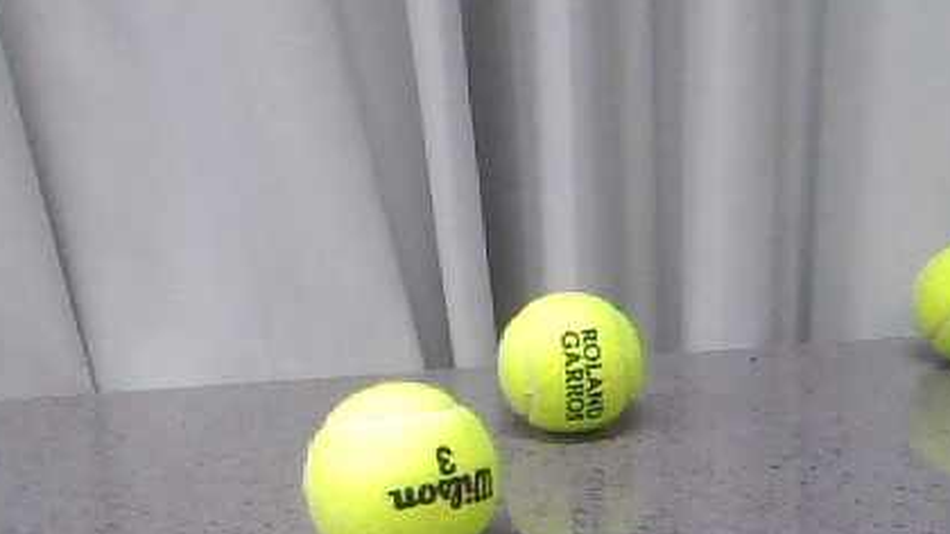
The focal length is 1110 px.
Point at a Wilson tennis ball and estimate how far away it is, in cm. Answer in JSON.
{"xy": [401, 464], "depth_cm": 36.1}
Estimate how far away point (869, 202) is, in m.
0.650
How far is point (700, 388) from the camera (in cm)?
58.9
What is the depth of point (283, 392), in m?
0.644
